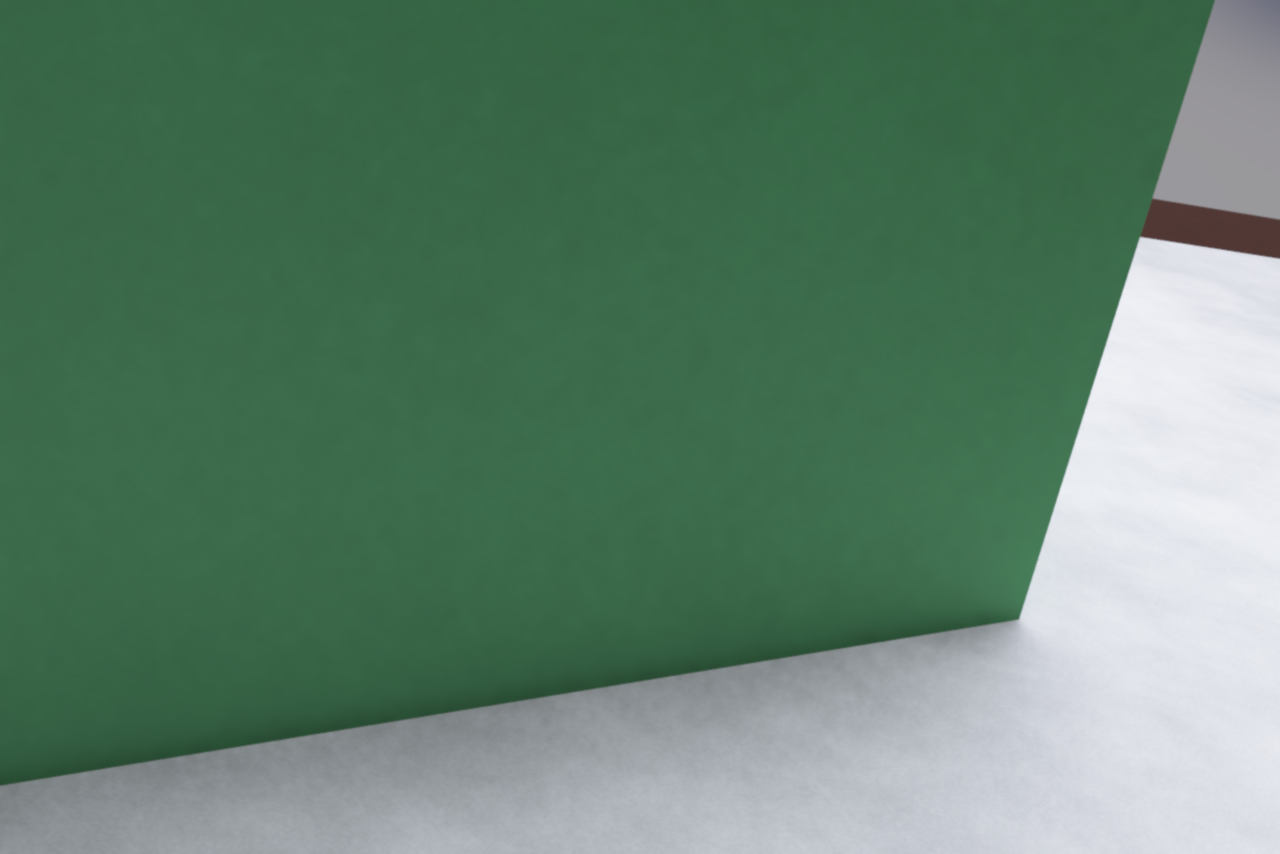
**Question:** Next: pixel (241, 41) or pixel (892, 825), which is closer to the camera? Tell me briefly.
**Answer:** pixel (241, 41)

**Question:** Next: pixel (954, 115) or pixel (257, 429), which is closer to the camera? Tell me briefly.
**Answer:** pixel (257, 429)

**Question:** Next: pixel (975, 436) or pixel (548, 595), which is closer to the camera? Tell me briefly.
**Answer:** pixel (548, 595)

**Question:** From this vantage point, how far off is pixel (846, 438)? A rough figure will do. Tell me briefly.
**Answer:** It's 420 mm away.

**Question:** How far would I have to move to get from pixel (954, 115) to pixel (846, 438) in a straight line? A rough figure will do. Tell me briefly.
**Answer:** I'd say 75 mm.

